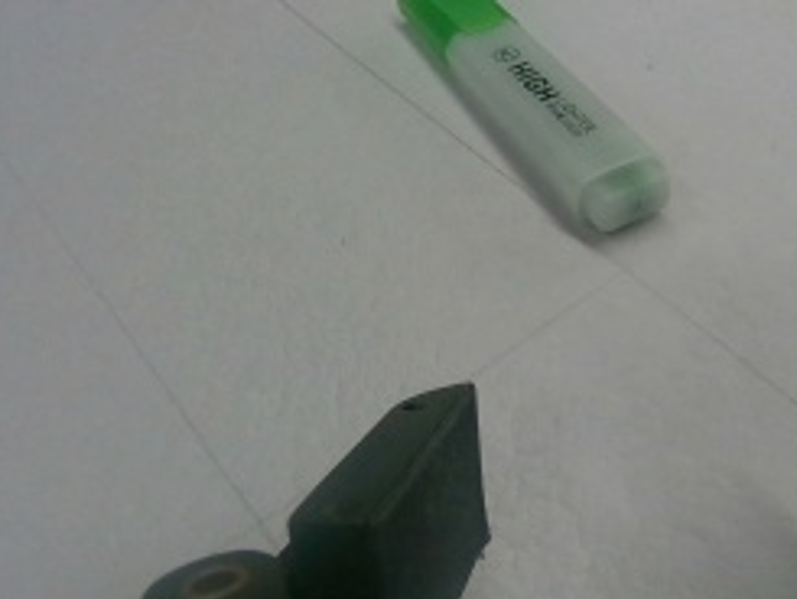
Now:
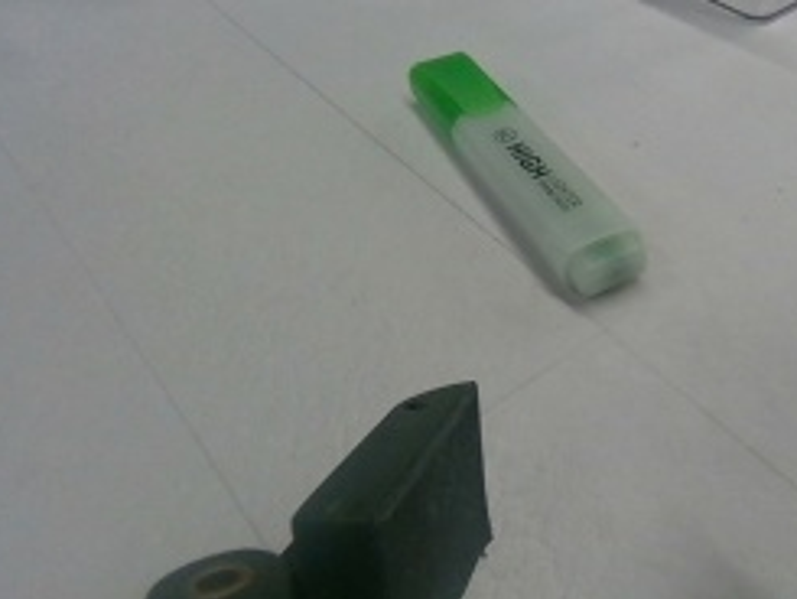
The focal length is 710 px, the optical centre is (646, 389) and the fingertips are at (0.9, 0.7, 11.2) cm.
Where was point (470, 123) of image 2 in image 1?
[467, 42]
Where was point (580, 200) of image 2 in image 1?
[594, 124]
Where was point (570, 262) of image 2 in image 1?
[585, 193]
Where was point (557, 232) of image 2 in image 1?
[569, 161]
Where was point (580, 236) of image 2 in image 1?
[595, 164]
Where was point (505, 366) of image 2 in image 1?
[516, 310]
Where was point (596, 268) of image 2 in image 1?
[615, 200]
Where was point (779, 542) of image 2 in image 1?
out of view
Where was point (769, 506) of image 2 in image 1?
out of view
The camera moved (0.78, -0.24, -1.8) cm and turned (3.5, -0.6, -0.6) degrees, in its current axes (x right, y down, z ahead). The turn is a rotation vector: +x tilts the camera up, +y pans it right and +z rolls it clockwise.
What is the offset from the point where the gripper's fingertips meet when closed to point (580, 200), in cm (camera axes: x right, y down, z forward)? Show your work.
Same point in image 1: (594, 124)
Lens distortion: small
With the camera's turn undone = (594, 124) rotated by (-3.5, 0.6, 0.6) degrees = (605, 172)
Parallax in y = 172 - 200 = -28 px
Pixels from centre = 172 - 389 = -217 px
Depth = (focal length * move down - pixels from centre * move ahead) / parallax = (710 * (-0.24) - (-217) * (-1.8)) / (-28) = (-170.4 - 390.6) / (-28) = -561 / (-28) = 20.0 cm
Right of the camera = (x - centre x) * depth / focal length = (580 - 646) * 20.0 / 710 = -1.9 cm
Down from the camera = (y - centre y) * depth / focal length = (200 - 389) * 20.0 / 710 = -5.3 cm
Offset = (right, down, depth) - fingertips = (-1.9, -5.3, 20.0) - (0.9, 0.7, 11.2) = (-2.8, -6.0, 8.8) cm
If I closed now, would that point be between the fingertips? no
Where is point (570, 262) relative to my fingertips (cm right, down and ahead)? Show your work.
Same point in image 1: (585, 193)
Lens distortion: small
With the camera's turn undone = (585, 193) rotated by (-3.5, 0.6, 0.6) degrees = (595, 239)
Parallax in x = 595 - 570 = 25 px
Pixels from centre = 595 - 646 = -51 px
Depth = (focal length * move right - pixels from centre * move ahead) / parallax = (710 * 0.78 - (-51) * (-1.8)) / 25 = (553.8 - 91.8) / 25 = 462 / 25 = 18.5 cm
Right of the camera = (x - centre x) * depth / focal length = (570 - 646) * 18.5 / 710 = -2.0 cm
Down from the camera = (y - centre y) * depth / focal length = (262 - 389) * 18.5 / 710 = -3.3 cm
Offset = (right, down, depth) - fingertips = (-2.0, -3.3, 18.5) - (0.9, 0.7, 11.2) = (-2.9, -4.0, 7.3) cm
If I closed now, would that point be between the fingertips? no
